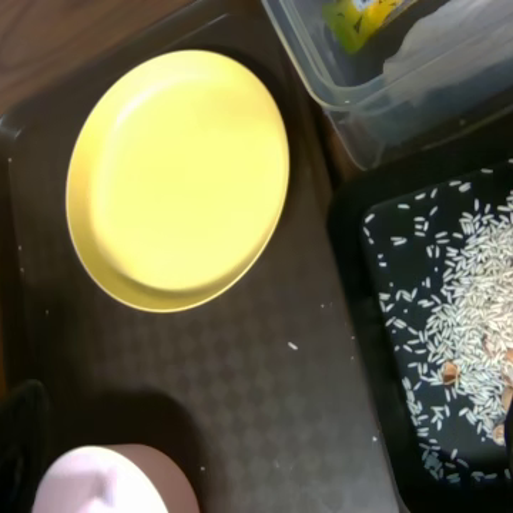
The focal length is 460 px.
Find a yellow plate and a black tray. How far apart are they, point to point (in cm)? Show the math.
Yellow plate: at (180, 170), depth ≈ 33.6 cm
Black tray: at (392, 184), depth ≈ 27.5 cm
Offset in the image plane ≈ 14.0 cm
Depth offset = 33.6 − 27.5 = 6.1 cm
Straight-line distance = √(offset in the image plane² + depth offset²) = √(14.0² + 6.1²) = 15.3 cm
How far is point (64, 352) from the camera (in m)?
0.368
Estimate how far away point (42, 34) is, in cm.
41.7
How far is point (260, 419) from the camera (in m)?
0.298
